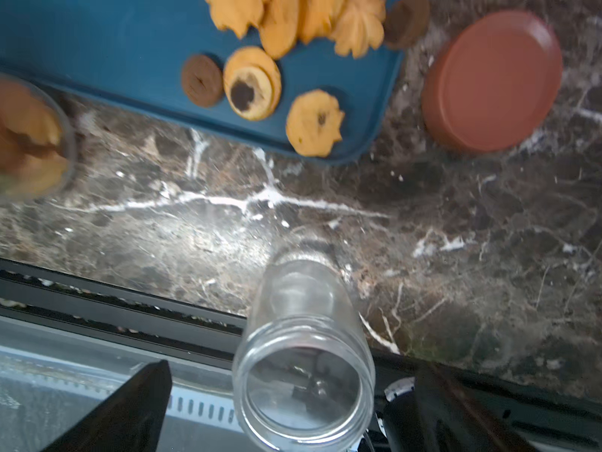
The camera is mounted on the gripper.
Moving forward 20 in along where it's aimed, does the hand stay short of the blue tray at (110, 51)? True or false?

False

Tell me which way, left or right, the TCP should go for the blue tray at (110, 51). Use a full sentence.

To bring the tool in line with the blue tray at (110, 51), nudge it left.

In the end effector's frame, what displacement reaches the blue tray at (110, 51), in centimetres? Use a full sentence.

It's 13.5 cm to the left, 11.6 cm up and 15.9 cm forward.

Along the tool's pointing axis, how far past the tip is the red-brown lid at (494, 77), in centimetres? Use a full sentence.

The forward distance from the fingertips along the gripper's pointing direction to the red-brown lid at (494, 77) is 13.3 cm.

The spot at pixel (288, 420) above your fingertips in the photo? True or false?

False.

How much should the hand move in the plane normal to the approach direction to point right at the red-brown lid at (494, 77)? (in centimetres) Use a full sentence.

The gripper should go 13.5 cm to the right and 9.9 cm up.

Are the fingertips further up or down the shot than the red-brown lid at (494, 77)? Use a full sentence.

In the shot, the fingertips appear further down.

